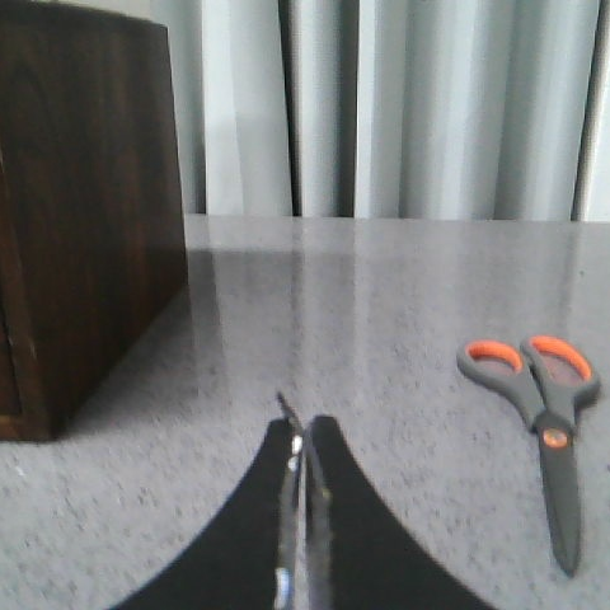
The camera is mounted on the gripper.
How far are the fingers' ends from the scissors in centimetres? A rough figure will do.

Estimated at 26 centimeters.

